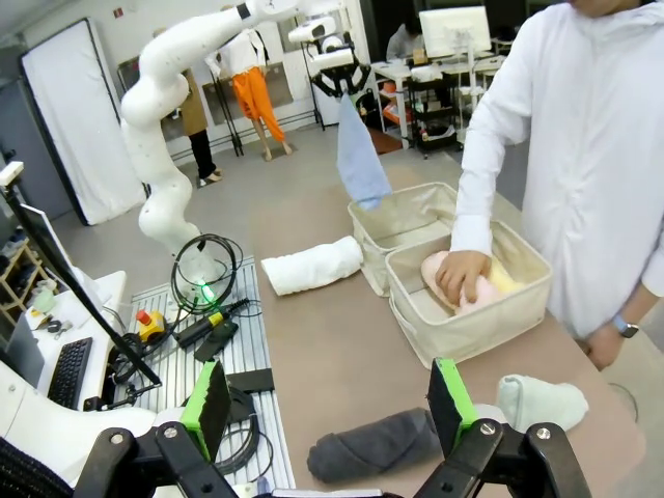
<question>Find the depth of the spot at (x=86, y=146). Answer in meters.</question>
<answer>3.29</answer>
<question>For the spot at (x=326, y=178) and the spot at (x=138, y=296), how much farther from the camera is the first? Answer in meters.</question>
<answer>2.00</answer>
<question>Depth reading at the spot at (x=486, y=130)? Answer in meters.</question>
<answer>0.73</answer>
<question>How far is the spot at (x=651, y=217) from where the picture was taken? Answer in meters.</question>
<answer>0.46</answer>
